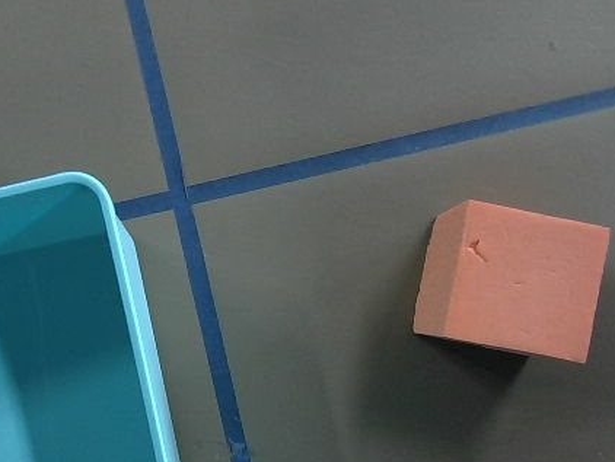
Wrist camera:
Let's figure out how wide the orange cube is.
Answer: 0.080 m.
